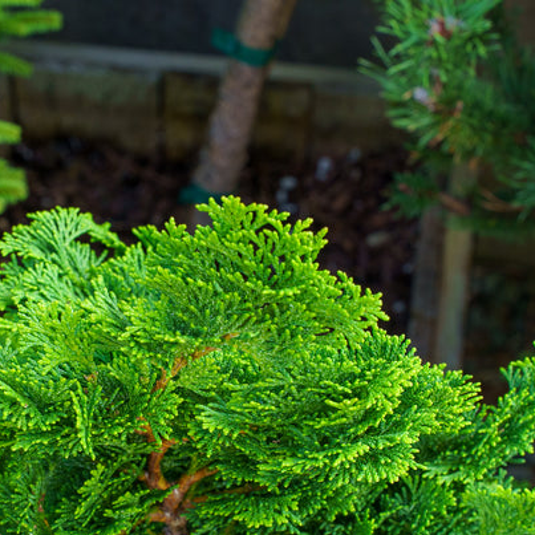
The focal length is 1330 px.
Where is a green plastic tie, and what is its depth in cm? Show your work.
Position in the image: (240, 49)
Opposite edges: (213, 37), (271, 60)
Size in the image = √((271 − 213)² + (60 − 37)²) = 62 px
Real size ≈ 5.5 cm
Depth = focal length × real size / size in the image = 1330 × 5.5 / 62 = 118.0 cm
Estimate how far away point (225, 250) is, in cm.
69.0
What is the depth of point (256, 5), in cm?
114.0
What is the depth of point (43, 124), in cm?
138.9
